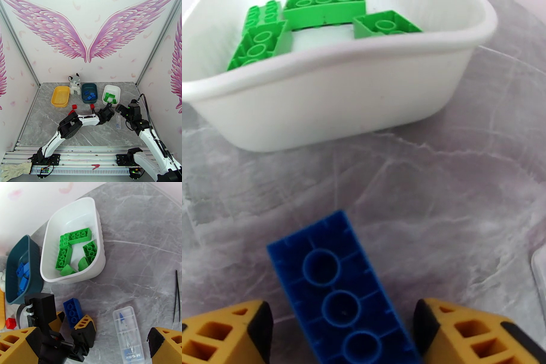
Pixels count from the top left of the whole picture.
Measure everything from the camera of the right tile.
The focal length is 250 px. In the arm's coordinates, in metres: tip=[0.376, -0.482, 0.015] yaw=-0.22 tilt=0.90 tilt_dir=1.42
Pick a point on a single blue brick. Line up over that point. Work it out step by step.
Single blue brick: at (339, 293)
Spot straight below the gripper: (350, 311)
Offset right in the picture ≈ -0.003 m
Offset up in the picture ≈ 0.008 m
Picture right, in the arm's axes = (cos(yaw), sin(yaw)) = (cos(-0.22), sin(-0.22)) = (0.976, -0.218)
Picture up, in the arm's axes = (-sin(yaw), cos(yaw)) = (0.218, 0.976)
Move = offset right * picture right + offset up * picture up = -0.003 * (0.976, -0.218) + 0.008 * (0.218, 0.976) = (-0.001, 0.008) m
Goal = tip + move = (0.376, -0.482) + (-0.001, 0.008) = (0.375, -0.474) m
Length of the move = sqrt((-0.001)^2 + 0.008^2) = 0.008 m
Lined up to begin with (within 0.02 m)? 0.008 < 0.02, so yes
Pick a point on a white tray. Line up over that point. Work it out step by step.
White tray: at (339, 99)
Spot straight below the gripper: (350, 311)
Offset right in the picture ≈ -0.002 m
Offset up in the picture ≈ 0.071 m
Picture right, in the arm's axes = (cos(yaw), sin(yaw)) = (cos(-0.22), sin(-0.22)) = (0.976, -0.218)
Picture up, in the arm's axes = (-sin(yaw), cos(yaw)) = (0.218, 0.976)
Move = offset right * picture right + offset up * picture up = -0.002 * (0.976, -0.218) + 0.071 * (0.218, 0.976) = (0.014, 0.070) m
Goal = tip + move = (0.376, -0.482) + (0.014, 0.070) = (0.390, -0.412) m
Length of the move = sqrt(0.014^2 + 0.070^2) = 0.071 m
Lined up to begin with (within 0.02 m)? 0.071 >= 0.02, so no
